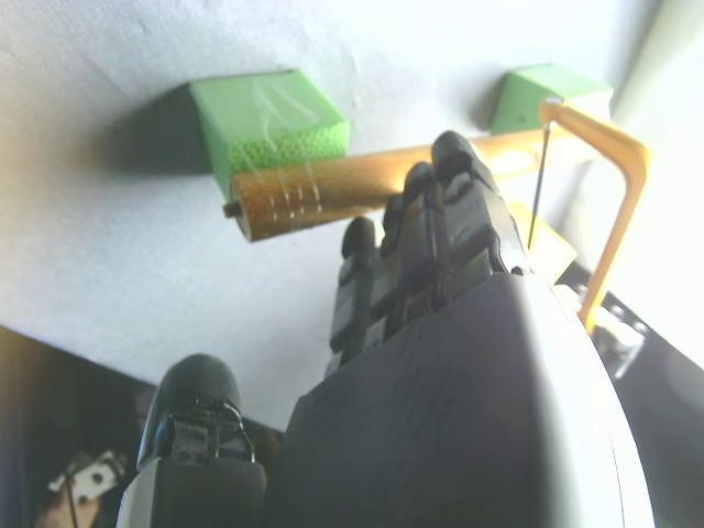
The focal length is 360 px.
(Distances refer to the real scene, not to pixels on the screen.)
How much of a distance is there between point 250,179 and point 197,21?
0.090m

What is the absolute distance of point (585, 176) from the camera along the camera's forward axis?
412 millimetres

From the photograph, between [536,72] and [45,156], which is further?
[536,72]

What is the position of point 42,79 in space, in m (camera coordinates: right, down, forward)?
(-0.147, -0.089, 0.154)

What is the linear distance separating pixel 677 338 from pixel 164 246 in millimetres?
510

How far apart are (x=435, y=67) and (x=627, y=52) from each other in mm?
202

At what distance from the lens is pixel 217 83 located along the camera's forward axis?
0.583 feet

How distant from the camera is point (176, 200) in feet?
0.716

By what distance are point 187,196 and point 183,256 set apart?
47 millimetres

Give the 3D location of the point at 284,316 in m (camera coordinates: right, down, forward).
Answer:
(-0.086, 0.033, 0.338)

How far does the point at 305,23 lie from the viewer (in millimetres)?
186

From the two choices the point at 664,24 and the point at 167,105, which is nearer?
the point at 167,105

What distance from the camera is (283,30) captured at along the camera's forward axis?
18.4 cm

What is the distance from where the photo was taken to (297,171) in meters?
0.149

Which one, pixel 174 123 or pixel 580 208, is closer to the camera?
pixel 174 123

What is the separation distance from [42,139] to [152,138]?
0.047 metres

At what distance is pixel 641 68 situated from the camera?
32.1 cm

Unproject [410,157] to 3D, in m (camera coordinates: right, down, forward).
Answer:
(0.016, -0.059, 0.172)

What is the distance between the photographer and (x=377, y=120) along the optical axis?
0.242 metres

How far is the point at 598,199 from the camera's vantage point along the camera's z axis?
0.410 metres

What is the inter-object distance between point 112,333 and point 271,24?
23.4cm

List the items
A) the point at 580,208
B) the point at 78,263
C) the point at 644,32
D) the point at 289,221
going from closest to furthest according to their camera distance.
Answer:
1. the point at 289,221
2. the point at 78,263
3. the point at 644,32
4. the point at 580,208

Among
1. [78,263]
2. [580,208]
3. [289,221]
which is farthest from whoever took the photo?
[580,208]
